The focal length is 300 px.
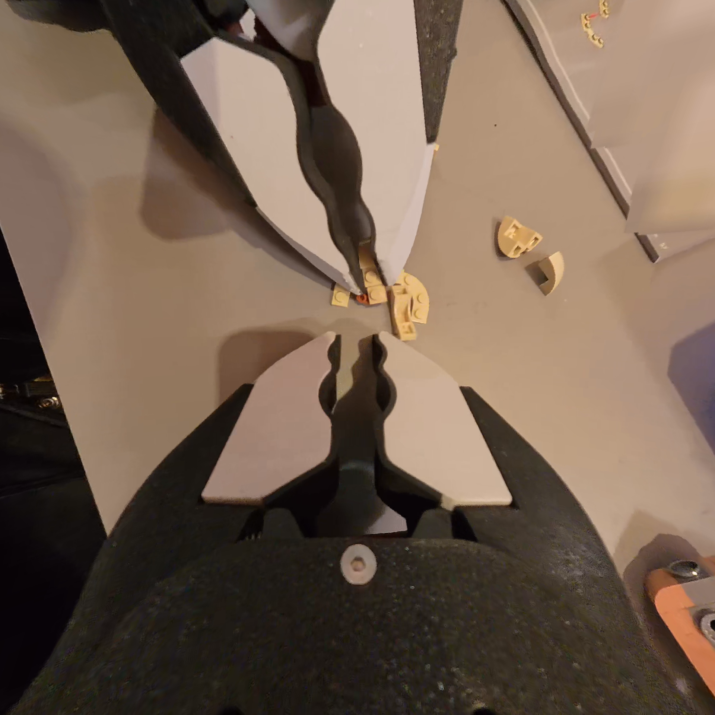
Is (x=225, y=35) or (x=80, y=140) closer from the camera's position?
(x=225, y=35)

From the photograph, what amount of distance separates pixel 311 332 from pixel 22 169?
0.165 meters

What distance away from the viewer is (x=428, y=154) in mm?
95

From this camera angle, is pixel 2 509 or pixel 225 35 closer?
pixel 225 35

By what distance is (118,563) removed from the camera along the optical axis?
52 millimetres

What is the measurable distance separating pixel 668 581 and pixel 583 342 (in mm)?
108

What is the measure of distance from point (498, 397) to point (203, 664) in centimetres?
14.3

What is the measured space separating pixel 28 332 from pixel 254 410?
0.517 ft

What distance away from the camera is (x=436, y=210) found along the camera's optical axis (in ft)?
0.527

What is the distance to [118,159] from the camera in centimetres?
15.3

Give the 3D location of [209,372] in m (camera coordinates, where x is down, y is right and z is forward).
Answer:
(0.007, -0.070, 0.142)

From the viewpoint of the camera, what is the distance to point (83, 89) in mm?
157

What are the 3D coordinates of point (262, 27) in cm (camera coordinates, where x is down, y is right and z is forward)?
(-10.7, -3.1, 9.8)

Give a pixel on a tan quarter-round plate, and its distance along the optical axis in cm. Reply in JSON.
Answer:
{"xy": [420, 300], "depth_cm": 15.1}

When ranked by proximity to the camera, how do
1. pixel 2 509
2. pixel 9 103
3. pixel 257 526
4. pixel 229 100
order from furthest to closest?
pixel 9 103, pixel 2 509, pixel 229 100, pixel 257 526

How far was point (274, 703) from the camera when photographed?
0.121 feet

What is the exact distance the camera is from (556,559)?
5.4cm

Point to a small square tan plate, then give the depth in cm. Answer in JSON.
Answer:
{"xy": [339, 298], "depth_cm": 14.7}

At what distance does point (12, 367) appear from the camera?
145mm
